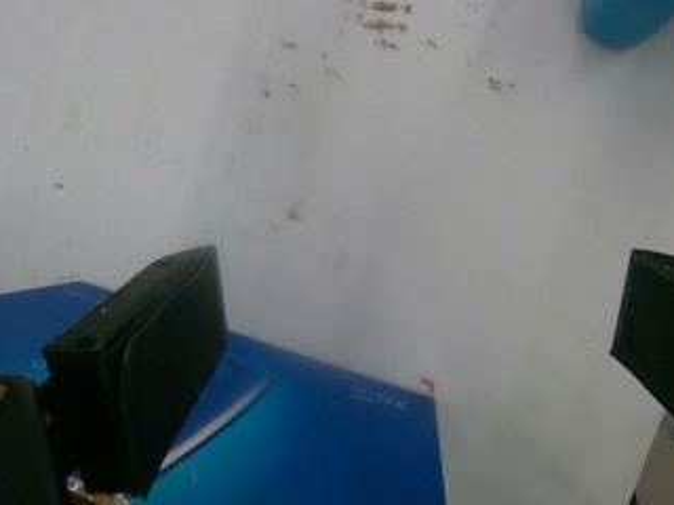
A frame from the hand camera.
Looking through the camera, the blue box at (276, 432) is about 20.2 centimeters away.
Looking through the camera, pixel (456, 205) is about 27.1 centimeters away.
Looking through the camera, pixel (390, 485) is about 18.5 centimeters away.
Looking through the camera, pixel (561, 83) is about 25.6 centimeters away.
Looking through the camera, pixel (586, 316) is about 26.5 centimeters away.
